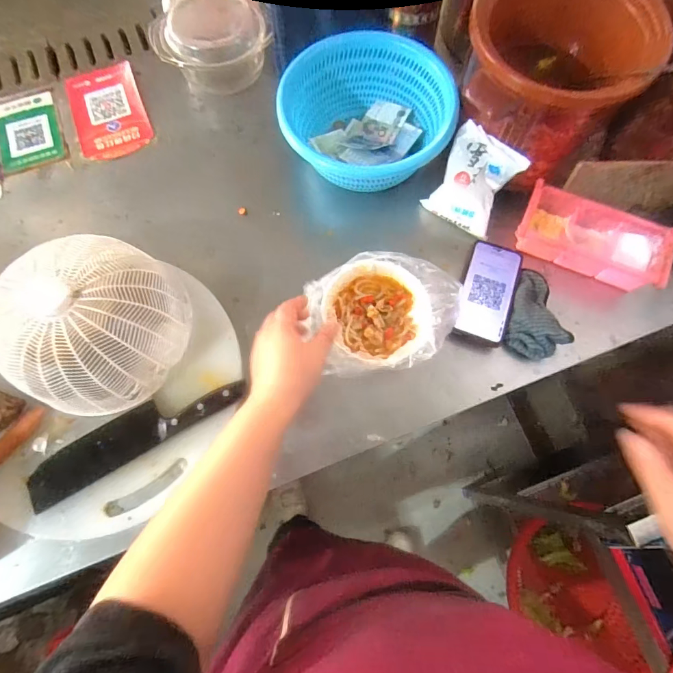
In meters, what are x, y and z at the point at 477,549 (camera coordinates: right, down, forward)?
(0.438, 0.659, 1.223)

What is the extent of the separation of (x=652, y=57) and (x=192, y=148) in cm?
67.4

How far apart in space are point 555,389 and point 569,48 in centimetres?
111.6

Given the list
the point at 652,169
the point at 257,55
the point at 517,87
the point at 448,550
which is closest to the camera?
the point at 517,87

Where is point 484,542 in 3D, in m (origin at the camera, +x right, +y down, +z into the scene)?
(0.450, 0.626, 1.199)

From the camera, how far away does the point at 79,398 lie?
19.98 inches

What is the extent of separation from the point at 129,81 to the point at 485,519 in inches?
53.93

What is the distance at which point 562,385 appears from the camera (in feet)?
4.56

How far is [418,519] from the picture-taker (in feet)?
4.16

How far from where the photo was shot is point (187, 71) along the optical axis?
0.69m

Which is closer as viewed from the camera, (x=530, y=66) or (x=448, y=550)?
(x=530, y=66)

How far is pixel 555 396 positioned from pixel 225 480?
137.0 centimetres

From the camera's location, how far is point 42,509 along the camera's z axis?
1.708 feet

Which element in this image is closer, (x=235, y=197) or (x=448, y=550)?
(x=235, y=197)

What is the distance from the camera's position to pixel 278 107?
59.9cm

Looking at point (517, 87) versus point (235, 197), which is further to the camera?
point (235, 197)

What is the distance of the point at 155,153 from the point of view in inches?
27.65

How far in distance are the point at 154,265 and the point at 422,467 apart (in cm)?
105.5

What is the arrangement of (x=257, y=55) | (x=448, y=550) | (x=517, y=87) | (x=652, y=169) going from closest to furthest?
(x=517, y=87) → (x=652, y=169) → (x=257, y=55) → (x=448, y=550)

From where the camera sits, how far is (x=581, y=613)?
2.838ft

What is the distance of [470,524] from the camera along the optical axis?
4.022 feet

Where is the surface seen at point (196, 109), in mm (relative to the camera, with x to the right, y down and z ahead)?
(-240, -391, 712)

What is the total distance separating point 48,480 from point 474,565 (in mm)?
1186
